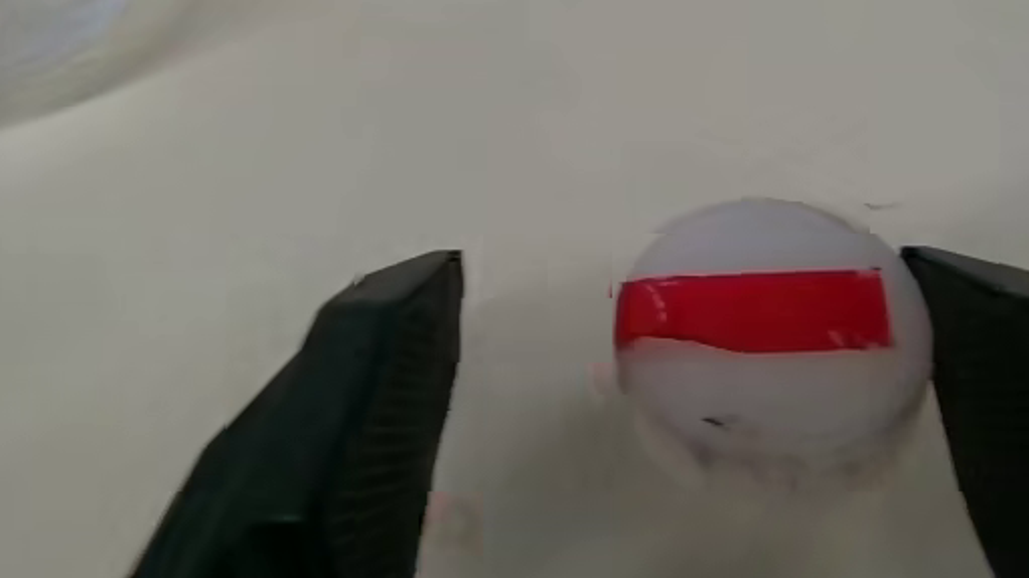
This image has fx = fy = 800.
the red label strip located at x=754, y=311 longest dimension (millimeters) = 29
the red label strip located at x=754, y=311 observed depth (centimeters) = 9
